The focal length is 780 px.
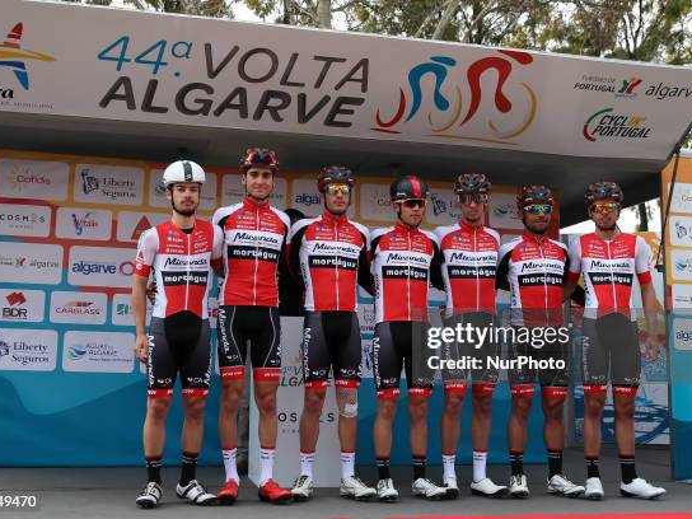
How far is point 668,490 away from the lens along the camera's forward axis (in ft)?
18.9

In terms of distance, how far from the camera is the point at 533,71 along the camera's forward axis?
588 cm

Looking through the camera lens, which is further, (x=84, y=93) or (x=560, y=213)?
(x=560, y=213)

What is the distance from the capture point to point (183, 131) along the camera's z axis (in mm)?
5674

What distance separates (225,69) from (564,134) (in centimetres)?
271

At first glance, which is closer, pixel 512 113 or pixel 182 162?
pixel 182 162

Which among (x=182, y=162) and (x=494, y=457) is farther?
(x=494, y=457)

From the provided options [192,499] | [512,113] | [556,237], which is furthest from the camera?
[556,237]

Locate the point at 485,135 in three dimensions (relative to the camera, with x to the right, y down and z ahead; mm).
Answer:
(1096, -976, 6115)

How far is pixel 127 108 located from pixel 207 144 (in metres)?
0.70

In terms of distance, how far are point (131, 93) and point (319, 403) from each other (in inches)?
99.9

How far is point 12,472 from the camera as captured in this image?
584 centimetres

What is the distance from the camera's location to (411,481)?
19.4 ft

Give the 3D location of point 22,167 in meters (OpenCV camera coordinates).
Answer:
(-2.65, -0.75, 6.33)

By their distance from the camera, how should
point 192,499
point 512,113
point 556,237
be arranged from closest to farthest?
point 192,499 < point 512,113 < point 556,237

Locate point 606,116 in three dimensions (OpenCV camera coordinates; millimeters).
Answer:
(2058, -1132, 6151)

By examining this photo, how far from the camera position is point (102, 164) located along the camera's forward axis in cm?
651

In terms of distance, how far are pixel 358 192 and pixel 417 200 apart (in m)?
1.71

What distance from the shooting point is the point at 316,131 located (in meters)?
5.85

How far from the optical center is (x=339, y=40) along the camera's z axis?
18.0ft

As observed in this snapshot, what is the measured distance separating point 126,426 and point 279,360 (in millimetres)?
2170

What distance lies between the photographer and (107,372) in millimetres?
6397

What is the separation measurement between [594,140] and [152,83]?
11.4ft
